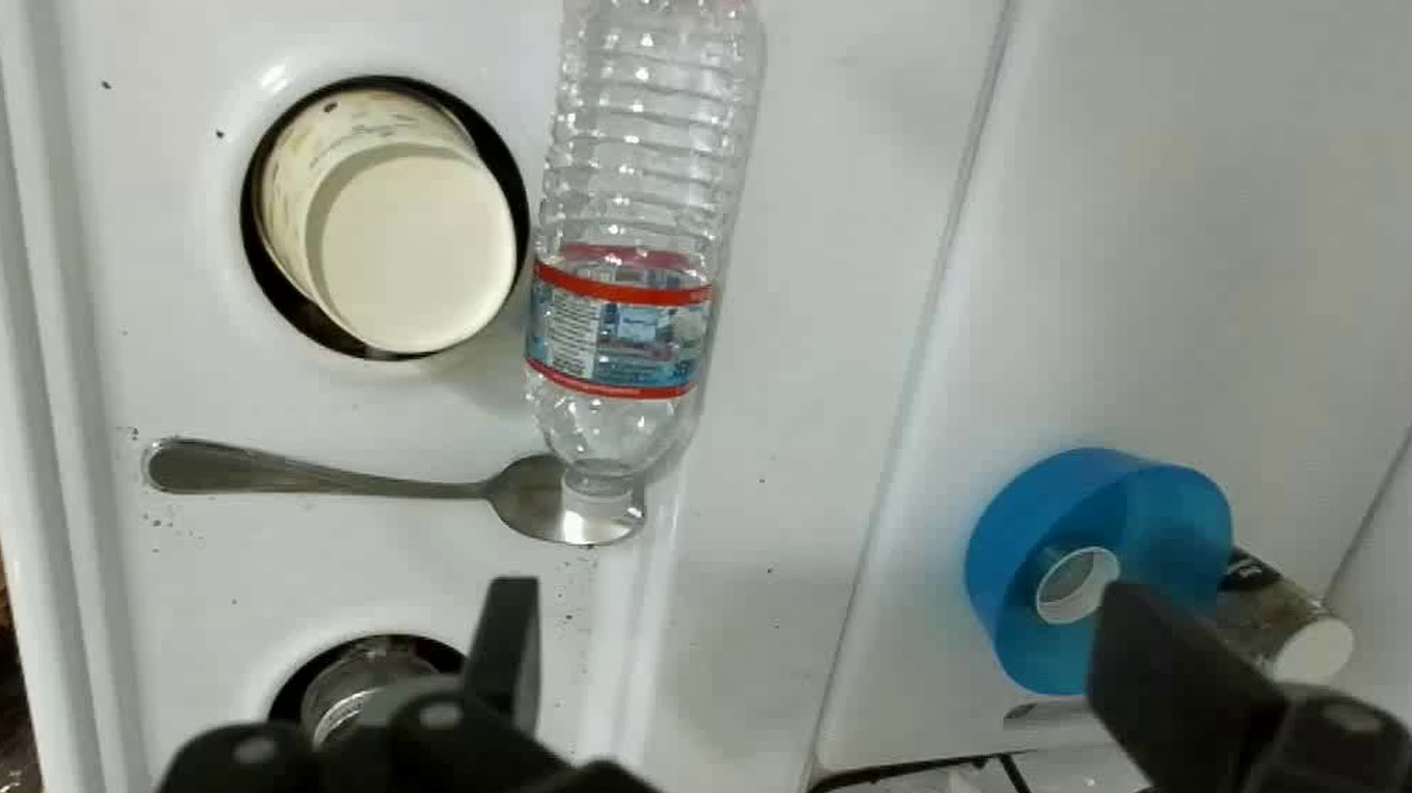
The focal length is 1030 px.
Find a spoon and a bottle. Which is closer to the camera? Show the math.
Spoon: pixel (190, 465), depth ≈ 38.9 cm
Bottle: pixel (663, 58), depth ≈ 33.3 cm
Compare the depths: 33.3 < 38.9
Closer: bottle
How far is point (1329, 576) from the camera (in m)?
0.583
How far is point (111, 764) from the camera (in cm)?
44.5
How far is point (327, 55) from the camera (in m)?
0.335
